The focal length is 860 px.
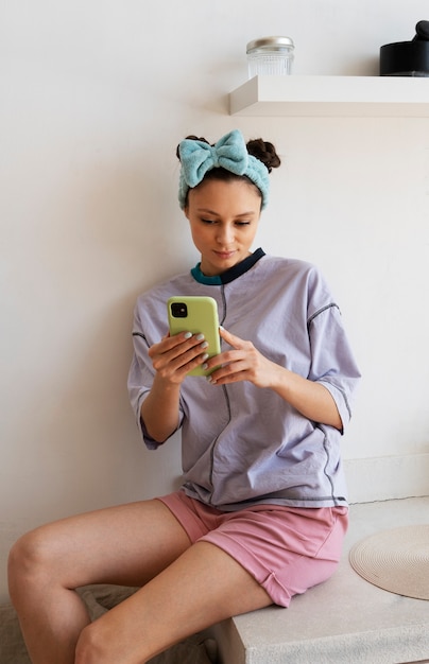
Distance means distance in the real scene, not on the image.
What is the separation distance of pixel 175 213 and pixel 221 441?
0.45 metres

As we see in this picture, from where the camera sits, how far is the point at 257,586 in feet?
4.44

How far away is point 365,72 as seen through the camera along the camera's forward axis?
171cm

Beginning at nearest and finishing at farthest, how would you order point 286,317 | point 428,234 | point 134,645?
point 134,645, point 286,317, point 428,234

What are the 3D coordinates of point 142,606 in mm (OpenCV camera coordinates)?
(-107, 411, 1286)

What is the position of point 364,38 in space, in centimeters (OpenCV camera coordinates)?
(30, -58, 170)

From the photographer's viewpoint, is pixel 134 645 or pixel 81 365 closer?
pixel 134 645

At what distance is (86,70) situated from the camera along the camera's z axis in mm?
1567

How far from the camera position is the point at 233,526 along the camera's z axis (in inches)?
55.8

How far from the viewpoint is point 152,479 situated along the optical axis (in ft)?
5.68

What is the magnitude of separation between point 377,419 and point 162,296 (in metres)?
0.57

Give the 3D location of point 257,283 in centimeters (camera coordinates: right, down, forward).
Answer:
(8, -9, 157)

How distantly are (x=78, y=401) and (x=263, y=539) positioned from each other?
49cm

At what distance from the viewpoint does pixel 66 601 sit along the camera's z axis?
1.36 meters

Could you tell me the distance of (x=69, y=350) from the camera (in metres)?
1.65

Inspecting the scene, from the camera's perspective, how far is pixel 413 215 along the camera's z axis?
179 cm

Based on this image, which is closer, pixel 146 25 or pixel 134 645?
pixel 134 645

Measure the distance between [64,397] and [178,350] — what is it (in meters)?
0.41

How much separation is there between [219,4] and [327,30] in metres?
0.22

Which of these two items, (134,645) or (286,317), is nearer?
(134,645)

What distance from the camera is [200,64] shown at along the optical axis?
63.8 inches

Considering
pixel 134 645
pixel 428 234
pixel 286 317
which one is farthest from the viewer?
pixel 428 234

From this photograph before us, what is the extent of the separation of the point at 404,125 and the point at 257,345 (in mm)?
589
